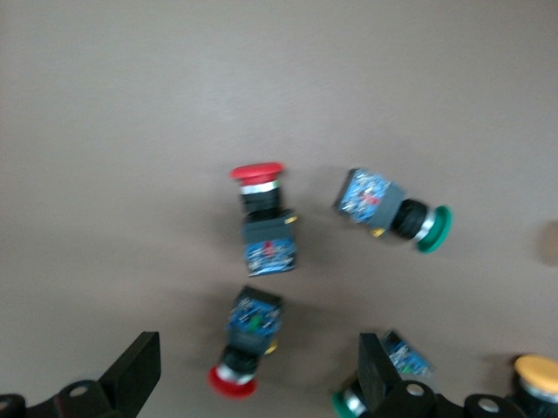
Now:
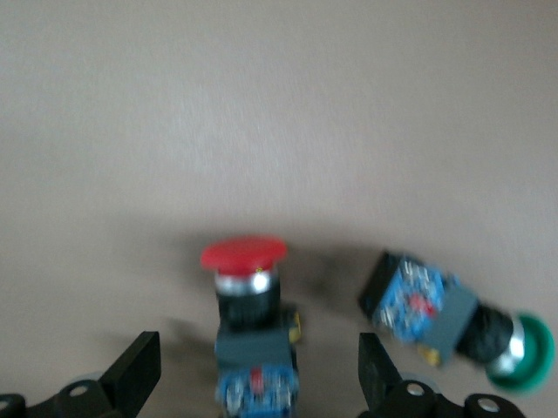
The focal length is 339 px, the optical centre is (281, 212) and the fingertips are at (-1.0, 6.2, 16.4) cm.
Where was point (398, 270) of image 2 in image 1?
[356, 177]
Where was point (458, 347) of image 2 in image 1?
[392, 224]
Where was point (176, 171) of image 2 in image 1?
[208, 122]
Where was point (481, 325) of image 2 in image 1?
[406, 209]
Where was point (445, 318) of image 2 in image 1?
[385, 206]
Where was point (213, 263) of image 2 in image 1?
[237, 176]
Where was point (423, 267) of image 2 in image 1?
[373, 176]
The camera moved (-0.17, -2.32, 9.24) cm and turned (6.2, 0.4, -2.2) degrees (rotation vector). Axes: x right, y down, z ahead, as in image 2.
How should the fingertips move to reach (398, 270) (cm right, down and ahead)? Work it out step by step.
Same point in image 1: (356, 177)
Lens distortion: small
Without the rotation = (356, 177) rotated by (-6.2, -0.4, 2.2) degrees = (354, 217)
Parallax in y = 217 - 270 = -53 px
Pixels from centre = 217 - 212 = 5 px
Depth = (focal length * move down - pixels from centre * move ahead) / parallax = (339 * (-2.32) - 5 * 9.24) / (-53) = (-786.48 - 46.2) / (-53) = -832.68 / (-53) = 15.7 cm
Right of the camera = (x - centre x) * depth / focal length = (398 - 281) * 15.7 / 339 = 5.4 cm
Down from the camera = (y - centre y) * depth / focal length = (270 - 212) * 15.7 / 339 = 2.7 cm
From the fingertips = (right, down, depth) - fingertips = (5.4, 2.7, 15.7) - (-1.0, 6.2, 16.4) = (6.4, -3.5, -0.7) cm
Would closing now pinch that exact spot? no
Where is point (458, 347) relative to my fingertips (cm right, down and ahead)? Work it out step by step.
Same point in image 1: (392, 224)
Lens distortion: small
Without the rotation = (392, 224) rotated by (-6.2, -0.4, 2.2) degrees = (389, 265)
Parallax in y = 265 - 347 = -82 px
Pixels from centre = 265 - 212 = 53 px
Depth = (focal length * move down - pixels from centre * move ahead) / parallax = (339 * (-2.32) - 53 * 9.24) / (-82) = (-786.48 - 489.72) / (-82) = -1276.2 / (-82) = 15.6 cm
Right of the camera = (x - centre x) * depth / focal length = (458 - 281) * 15.6 / 339 = 8.1 cm
Down from the camera = (y - centre y) * depth / focal length = (347 - 212) * 15.6 / 339 = 6.2 cm
From the fingertips = (right, down, depth) - fingertips = (8.1, 6.2, 15.6) - (-1.0, 6.2, 16.4) = (9.1, 0.0, -0.8) cm
Would closing now pinch that exact spot? no
